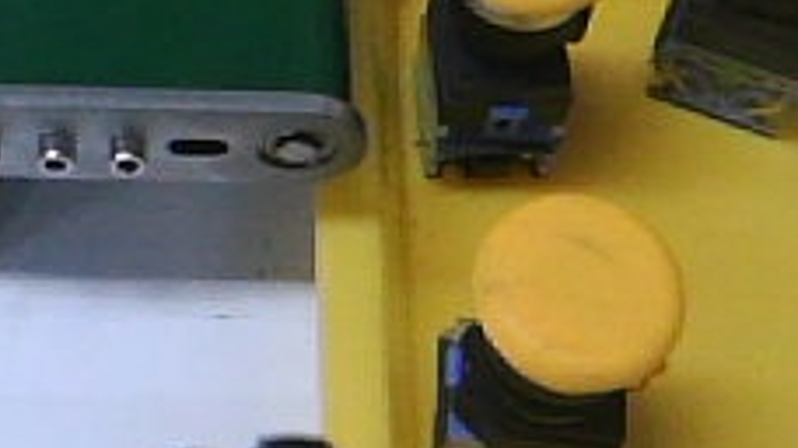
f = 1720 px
[request] Is the yellow cap at 579,292 too wide to be grasped by fingers that can open only to 70 millimetres? Reply YES or NO.
[reply] NO
[request] Should the yellow cap at 579,292 be moved right or left so that it lands in the horizontal middle of the photo?
[reply] left
